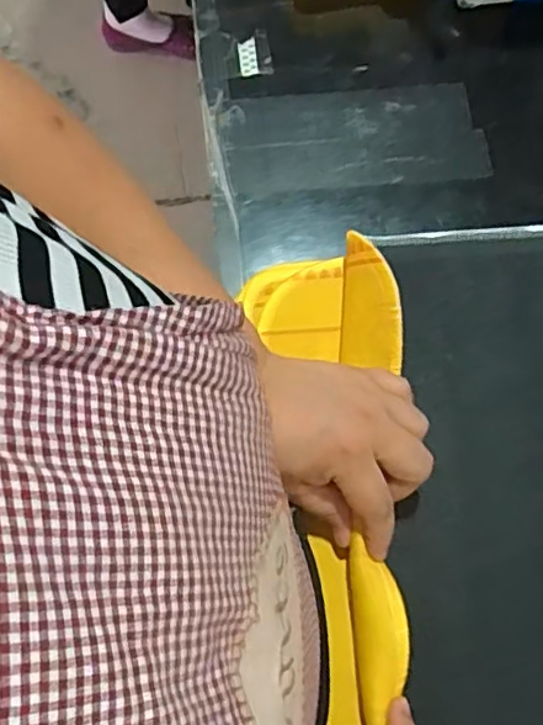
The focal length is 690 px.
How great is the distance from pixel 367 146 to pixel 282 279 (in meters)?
0.147

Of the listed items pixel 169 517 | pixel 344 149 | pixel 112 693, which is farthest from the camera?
pixel 344 149

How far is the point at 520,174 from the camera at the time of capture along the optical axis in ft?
1.739

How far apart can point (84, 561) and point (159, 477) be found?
3.3 centimetres

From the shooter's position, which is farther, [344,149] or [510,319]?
[344,149]

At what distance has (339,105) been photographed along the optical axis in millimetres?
546

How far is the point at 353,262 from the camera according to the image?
431mm

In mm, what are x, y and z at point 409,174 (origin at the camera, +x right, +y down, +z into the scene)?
(109, -148, 533)

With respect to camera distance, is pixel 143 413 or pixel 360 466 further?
pixel 360 466

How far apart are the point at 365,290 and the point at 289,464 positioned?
12.3cm

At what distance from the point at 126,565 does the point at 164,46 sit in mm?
1506

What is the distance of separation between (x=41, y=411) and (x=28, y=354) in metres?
0.015

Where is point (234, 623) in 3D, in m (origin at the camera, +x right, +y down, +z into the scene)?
(-0.011, 0.083, 0.220)

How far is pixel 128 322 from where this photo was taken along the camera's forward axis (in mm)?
205

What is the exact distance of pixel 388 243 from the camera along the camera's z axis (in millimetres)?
475

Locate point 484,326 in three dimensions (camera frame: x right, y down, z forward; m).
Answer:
(0.147, -0.025, 0.464)

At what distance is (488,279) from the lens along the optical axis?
1.536 ft

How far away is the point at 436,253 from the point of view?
1.544 feet

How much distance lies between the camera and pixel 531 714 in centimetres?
44.0

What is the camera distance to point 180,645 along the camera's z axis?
197mm

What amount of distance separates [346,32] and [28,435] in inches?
19.55

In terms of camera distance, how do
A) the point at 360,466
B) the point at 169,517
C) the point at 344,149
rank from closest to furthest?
the point at 169,517
the point at 360,466
the point at 344,149
